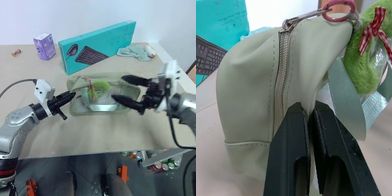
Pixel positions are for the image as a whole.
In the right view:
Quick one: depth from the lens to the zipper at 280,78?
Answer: The camera is 106 millimetres from the zipper at 280,78.
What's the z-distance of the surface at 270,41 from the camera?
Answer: It's 104 millimetres away.
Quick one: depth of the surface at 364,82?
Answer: 123 millimetres, roughly.
